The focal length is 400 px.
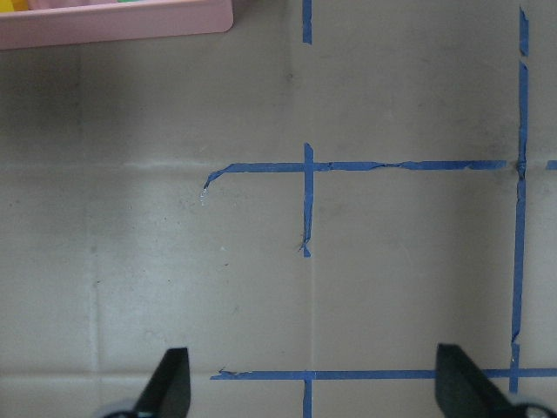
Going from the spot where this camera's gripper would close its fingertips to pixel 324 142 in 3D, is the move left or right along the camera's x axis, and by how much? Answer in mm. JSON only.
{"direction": "right", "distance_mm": 37}

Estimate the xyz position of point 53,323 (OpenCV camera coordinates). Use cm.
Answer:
(-25.7, 12.8, 45.7)

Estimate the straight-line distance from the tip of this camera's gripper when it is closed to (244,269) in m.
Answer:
0.297

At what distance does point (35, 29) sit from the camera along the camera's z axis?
1.224 feet

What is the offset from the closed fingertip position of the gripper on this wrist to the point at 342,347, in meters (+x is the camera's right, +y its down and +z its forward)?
(0.059, 0.097, 0.297)

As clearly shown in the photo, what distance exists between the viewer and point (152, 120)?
1.452ft

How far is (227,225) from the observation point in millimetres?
449

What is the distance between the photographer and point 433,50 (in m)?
0.436

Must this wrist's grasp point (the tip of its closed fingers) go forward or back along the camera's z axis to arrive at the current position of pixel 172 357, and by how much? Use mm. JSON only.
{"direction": "back", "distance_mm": 23}

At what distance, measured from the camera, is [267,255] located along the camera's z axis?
1.480 ft

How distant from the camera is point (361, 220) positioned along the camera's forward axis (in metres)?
0.448

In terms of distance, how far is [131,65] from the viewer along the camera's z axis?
1.440ft

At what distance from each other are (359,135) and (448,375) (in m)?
0.339

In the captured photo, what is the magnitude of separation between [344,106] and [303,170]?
0.269 ft

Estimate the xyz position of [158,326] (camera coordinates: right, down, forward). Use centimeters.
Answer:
(-13.7, 13.2, 45.6)

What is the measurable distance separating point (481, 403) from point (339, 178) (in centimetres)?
34.6

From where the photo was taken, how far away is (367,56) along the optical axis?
436 mm

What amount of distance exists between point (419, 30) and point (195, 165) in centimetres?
28.3

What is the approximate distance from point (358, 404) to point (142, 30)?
465 mm

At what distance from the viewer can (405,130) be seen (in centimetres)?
44.2

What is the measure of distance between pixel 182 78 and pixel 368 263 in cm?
28.8

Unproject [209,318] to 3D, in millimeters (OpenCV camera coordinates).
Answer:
(-79, 122, 456)
